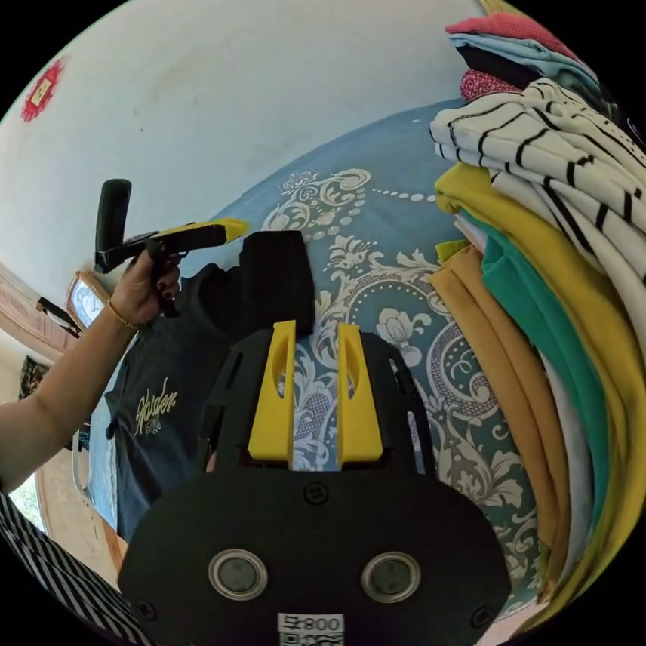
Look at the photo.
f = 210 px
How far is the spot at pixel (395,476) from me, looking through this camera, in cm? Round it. 5 centimetres
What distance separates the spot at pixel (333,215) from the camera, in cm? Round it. 32 centimetres
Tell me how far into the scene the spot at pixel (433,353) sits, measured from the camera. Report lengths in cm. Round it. 17 centimetres
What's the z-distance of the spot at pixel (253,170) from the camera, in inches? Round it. 22 inches
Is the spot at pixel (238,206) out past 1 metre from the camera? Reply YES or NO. NO
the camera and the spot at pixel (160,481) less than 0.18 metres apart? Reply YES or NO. NO
